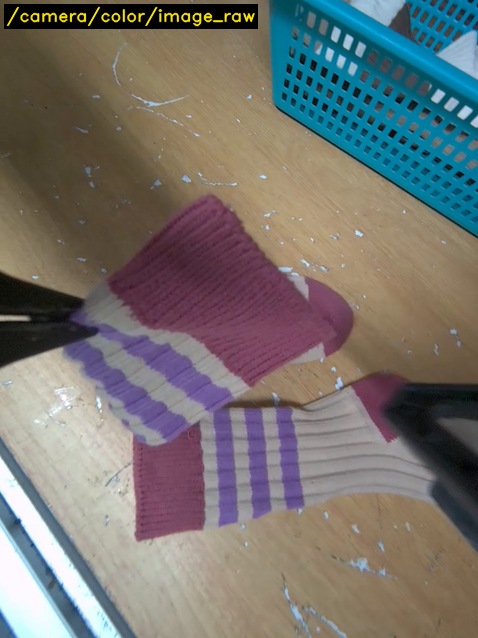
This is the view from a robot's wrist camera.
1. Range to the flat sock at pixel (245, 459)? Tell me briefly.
Roughly 0.184 m.
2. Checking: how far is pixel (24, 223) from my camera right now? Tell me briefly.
Looks like 0.214 m.
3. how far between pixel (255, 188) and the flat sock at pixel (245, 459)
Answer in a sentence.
My estimate is 0.222 m.
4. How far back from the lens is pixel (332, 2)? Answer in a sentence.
I'd estimate 0.162 m.
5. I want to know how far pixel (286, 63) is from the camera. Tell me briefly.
0.221 m.
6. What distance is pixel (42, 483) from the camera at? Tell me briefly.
Close to 0.176 m.
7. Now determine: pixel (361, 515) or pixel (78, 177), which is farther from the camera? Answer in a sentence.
Pixel (78, 177) is the more distant one.
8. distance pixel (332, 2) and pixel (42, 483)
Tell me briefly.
Around 0.351 m, point to point.
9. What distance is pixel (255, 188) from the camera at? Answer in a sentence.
Pixel (255, 188) sits about 0.242 m away.
